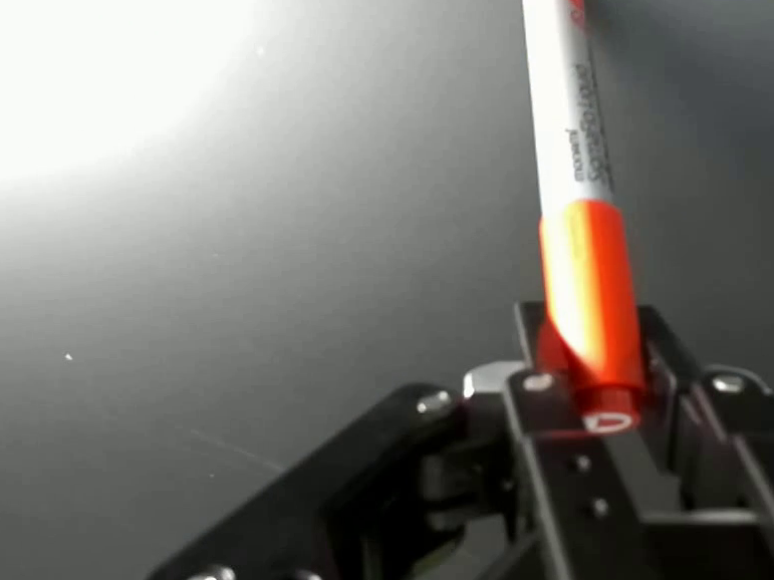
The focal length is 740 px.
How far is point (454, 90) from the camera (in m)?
0.239
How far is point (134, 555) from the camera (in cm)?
31.7
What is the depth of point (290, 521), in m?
0.092
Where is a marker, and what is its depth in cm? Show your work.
Location: (582, 229)
Endpoints: (540, 193), (612, 183)
Size in pixels = √((612 - 540)² + (193 - 183)²) = 73 px
True size ≈ 1.6 cm
Depth = focal length × true size / size in pixels = 740 × 1.6 / 73 = 16.2 cm
